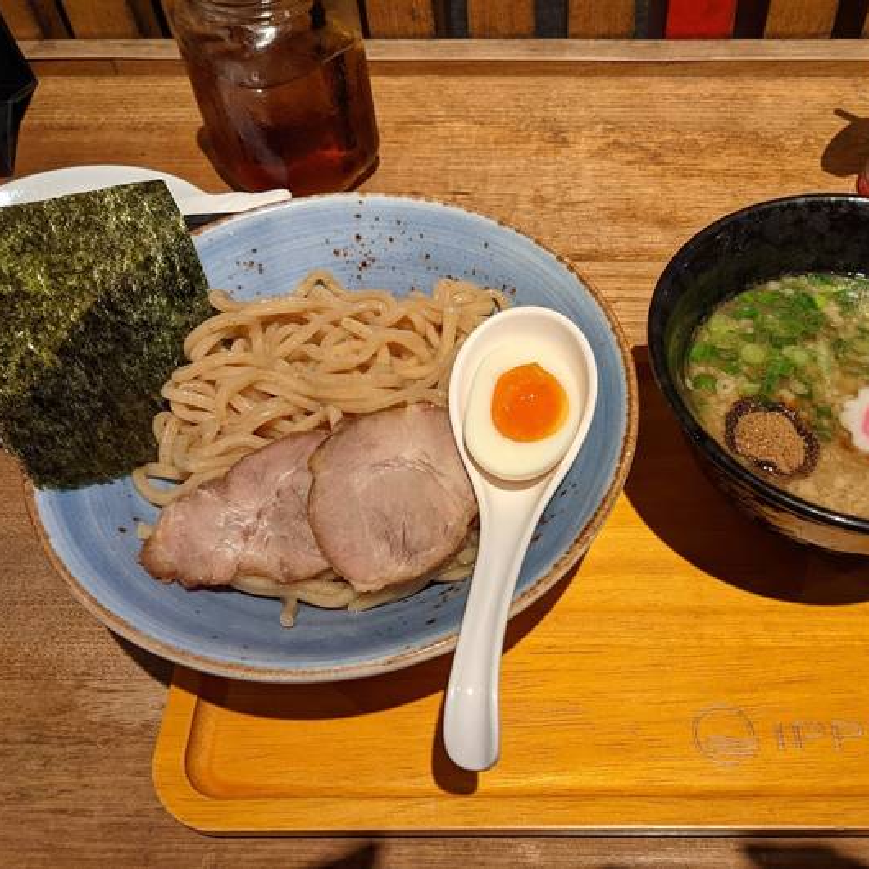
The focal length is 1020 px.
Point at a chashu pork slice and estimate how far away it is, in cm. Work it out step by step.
Position in the image: (391, 495)
Opposite edges: (361, 591), (420, 404)
Span in the image = √((420 - 361)² + (591 - 404)²) = 196 px
True span ≈ 7.4 cm
Depth = focal length · true span / span in the image = 1020 · 7.4 / 196 = 38.5 cm
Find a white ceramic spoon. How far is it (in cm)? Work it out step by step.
Position in the image: (504, 527)
Opposite edges: (464, 766), (536, 310)
Span in the image = √((536 - 464)² + (766 - 310)²) = 462 px
True span ≈ 16.3 cm
Depth = focal length · true span / span in the image = 1020 · 16.3 / 462 = 36.0 cm
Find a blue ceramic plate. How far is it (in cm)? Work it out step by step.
Position in the image: (407, 622)
Opposite edges: (151, 646), (545, 253)
Span in the image = √((545 - 151)² + (646 - 253)²) = 556 px
True span ≈ 20.5 cm
Depth = focal length · true span / span in the image = 1020 · 20.5 / 556 = 37.6 cm
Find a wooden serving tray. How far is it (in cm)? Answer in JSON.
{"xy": [673, 699], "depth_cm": 36.8}
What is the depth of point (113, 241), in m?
0.402
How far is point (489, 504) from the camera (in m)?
0.385
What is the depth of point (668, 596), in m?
0.392
